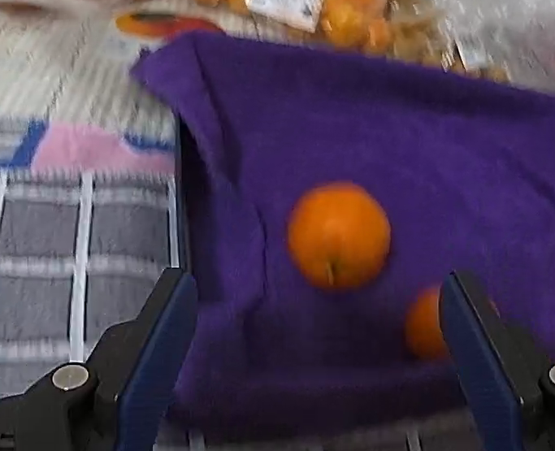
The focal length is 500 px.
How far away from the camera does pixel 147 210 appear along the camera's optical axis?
8.71 inches

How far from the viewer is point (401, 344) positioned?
0.687 ft

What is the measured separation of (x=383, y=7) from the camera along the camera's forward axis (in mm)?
372

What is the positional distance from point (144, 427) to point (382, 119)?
26.9 centimetres

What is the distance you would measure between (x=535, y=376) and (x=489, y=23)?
1.169 feet

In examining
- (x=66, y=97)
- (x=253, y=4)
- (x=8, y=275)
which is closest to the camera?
(x=8, y=275)

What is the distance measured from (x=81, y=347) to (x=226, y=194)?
94mm

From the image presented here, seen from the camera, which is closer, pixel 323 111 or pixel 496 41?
pixel 323 111

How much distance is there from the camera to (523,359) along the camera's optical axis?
8.1 cm

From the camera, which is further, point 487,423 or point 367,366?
point 367,366

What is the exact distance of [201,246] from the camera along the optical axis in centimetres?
21.1

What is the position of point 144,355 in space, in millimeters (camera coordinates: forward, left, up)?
(88, 24, -24)

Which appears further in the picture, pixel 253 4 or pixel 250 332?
pixel 253 4

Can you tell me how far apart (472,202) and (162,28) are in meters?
0.23

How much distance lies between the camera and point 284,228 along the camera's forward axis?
0.23 metres

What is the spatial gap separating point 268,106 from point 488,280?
6.17 inches

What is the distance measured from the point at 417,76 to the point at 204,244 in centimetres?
19.1

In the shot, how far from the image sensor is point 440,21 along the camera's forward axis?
359 millimetres

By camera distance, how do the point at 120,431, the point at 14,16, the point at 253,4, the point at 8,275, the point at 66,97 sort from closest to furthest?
the point at 120,431, the point at 8,275, the point at 66,97, the point at 14,16, the point at 253,4

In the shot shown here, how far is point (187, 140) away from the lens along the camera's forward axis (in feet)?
0.73

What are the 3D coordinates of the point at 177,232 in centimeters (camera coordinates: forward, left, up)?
(20.8, 4.2, -0.4)

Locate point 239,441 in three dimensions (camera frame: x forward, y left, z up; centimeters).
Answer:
(16.9, 1.5, -7.9)

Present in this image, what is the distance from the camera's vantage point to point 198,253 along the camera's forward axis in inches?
8.25
